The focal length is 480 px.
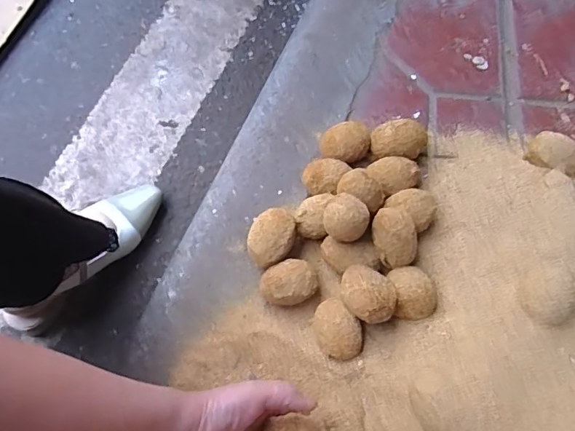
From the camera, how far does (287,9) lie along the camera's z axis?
0.839 meters

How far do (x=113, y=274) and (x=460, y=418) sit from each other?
462 mm

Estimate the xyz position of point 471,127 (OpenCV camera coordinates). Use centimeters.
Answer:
(24.1, -11.5, 62.4)

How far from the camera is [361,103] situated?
636 millimetres

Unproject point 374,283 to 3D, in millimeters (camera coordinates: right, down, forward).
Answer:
(85, 66, 463)

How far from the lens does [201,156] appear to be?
72.6cm

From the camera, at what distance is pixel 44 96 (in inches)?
29.30

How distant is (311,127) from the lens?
618 millimetres

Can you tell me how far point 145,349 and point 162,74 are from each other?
18.13 inches

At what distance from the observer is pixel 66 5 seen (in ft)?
2.656

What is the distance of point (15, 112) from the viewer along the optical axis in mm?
732

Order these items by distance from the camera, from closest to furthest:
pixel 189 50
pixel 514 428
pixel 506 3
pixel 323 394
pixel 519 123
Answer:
pixel 514 428
pixel 323 394
pixel 519 123
pixel 506 3
pixel 189 50

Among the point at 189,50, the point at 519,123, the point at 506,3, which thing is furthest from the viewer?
the point at 189,50

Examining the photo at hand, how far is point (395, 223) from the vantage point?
0.484 meters

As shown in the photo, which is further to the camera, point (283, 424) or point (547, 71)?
point (547, 71)

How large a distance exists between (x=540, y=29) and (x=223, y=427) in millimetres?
686

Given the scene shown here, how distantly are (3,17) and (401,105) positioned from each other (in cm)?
65.2

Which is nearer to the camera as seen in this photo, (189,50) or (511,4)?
(511,4)

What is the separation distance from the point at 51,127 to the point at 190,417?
54.2cm

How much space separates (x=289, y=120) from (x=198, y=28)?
0.315 m

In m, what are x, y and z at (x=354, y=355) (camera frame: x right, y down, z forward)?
(0.066, 0.138, 0.468)

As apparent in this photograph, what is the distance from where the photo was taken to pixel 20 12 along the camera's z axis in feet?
2.549

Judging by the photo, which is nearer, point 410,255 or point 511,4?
point 410,255
